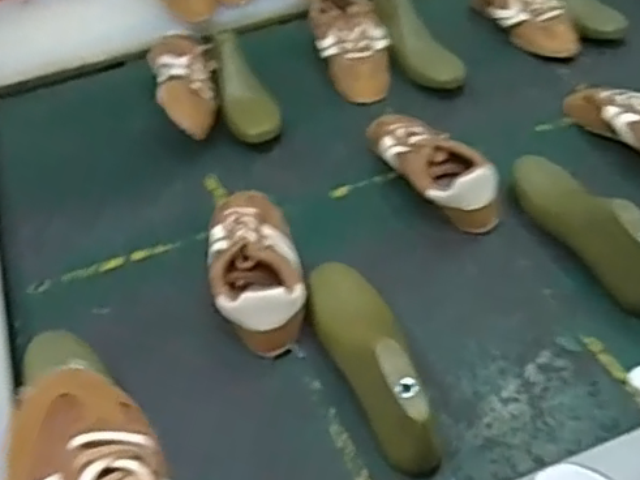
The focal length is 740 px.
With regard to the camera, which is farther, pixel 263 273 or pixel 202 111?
pixel 202 111

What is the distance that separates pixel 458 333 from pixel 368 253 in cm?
13.7

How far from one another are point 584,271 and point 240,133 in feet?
1.471

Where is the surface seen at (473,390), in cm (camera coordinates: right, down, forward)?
(14.3, 14.1, 71.3)

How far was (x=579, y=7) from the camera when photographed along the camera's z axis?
1.100m

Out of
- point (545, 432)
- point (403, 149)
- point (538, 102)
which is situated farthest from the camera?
point (538, 102)

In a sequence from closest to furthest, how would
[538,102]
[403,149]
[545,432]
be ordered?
[545,432] < [403,149] < [538,102]

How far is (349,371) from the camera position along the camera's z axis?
2.376 feet

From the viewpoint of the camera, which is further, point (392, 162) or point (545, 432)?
point (392, 162)

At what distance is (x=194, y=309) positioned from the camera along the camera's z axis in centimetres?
79.5

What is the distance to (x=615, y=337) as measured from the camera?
0.755 metres

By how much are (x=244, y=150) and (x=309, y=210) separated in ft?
0.508

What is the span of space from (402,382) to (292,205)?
0.332 m

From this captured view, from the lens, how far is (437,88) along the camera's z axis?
1.058 metres

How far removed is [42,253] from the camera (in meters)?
0.846

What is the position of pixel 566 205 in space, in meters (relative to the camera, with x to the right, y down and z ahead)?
(0.260, -0.037, 0.802)

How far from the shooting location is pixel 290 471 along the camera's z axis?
0.674 m

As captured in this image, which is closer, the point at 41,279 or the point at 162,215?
the point at 41,279

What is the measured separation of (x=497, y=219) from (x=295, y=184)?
256mm

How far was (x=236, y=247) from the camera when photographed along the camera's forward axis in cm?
78.6

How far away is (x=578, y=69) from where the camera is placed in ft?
3.625

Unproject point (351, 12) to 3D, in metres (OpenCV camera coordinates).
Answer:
(0.046, -0.342, 1.103)

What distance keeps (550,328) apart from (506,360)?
0.205 feet
